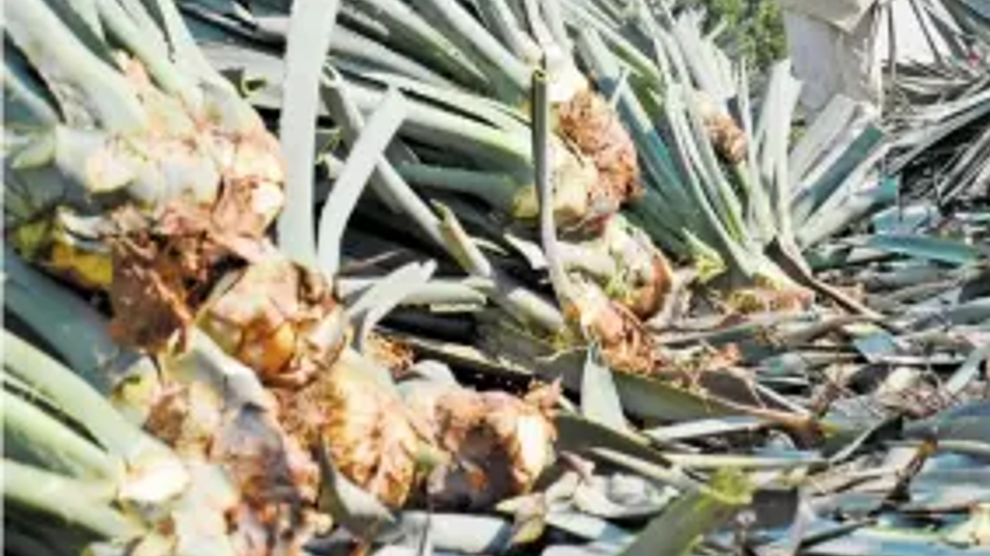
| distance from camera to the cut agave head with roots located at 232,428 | 5.0 metres. |
